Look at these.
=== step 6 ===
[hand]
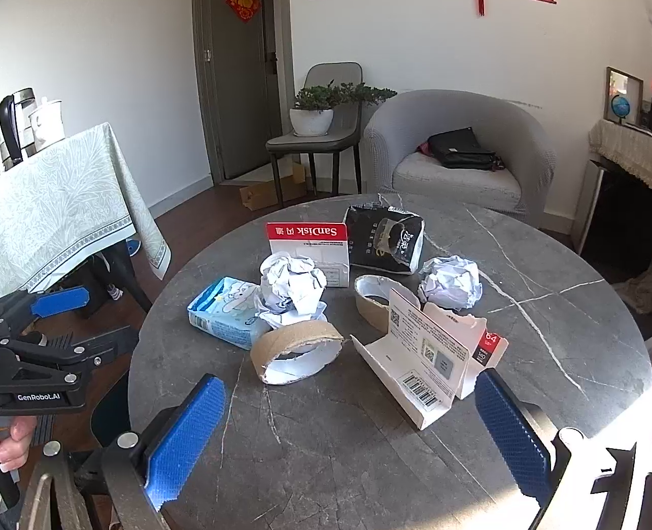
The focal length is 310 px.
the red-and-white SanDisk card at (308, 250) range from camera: 292 mm.
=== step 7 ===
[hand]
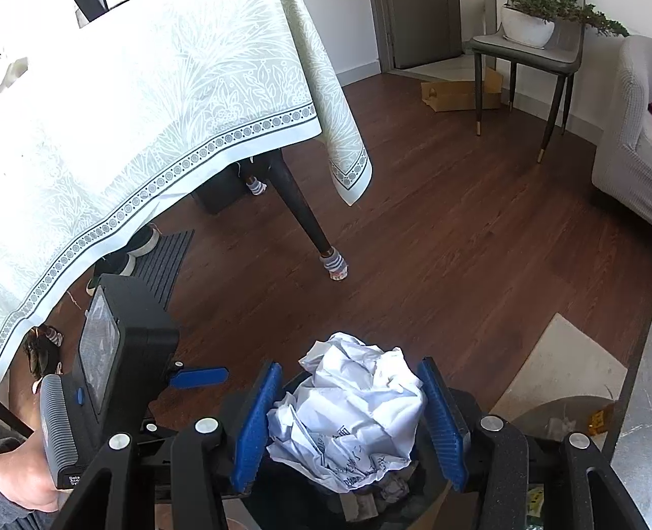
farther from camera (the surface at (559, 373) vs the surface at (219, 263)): The surface at (219, 263).
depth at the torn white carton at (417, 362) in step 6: 189 mm.
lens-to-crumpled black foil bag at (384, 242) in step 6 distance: 272 mm.
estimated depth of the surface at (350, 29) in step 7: 1568 mm.
